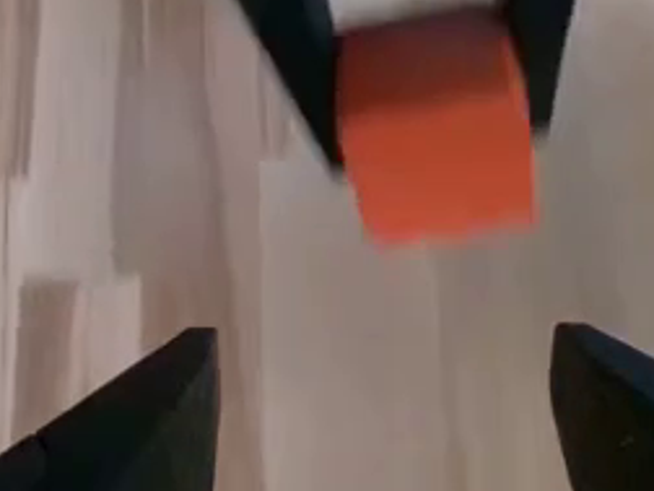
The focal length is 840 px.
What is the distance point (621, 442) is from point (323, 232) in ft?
0.778

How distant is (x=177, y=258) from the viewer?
1.033ft

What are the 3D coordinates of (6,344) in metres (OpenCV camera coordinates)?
(-0.115, 0.035, 0.302)

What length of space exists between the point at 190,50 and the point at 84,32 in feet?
0.147

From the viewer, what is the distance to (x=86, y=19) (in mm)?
344

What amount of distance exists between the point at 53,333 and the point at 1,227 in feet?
0.154

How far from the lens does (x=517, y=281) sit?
319mm

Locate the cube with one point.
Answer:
(437, 131)

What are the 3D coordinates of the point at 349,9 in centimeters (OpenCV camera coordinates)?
(0.9, -10.0, 35.0)

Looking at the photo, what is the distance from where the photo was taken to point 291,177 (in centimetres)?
32.7

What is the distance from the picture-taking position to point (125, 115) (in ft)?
1.087

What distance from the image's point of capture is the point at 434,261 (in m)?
0.320

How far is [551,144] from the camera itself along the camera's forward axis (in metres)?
0.337

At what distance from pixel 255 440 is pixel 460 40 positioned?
0.186 m

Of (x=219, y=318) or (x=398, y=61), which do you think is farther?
(x=219, y=318)

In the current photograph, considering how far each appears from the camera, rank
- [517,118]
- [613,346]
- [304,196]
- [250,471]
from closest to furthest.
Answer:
[613,346] → [517,118] → [250,471] → [304,196]

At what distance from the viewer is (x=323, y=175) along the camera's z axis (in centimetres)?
32.8
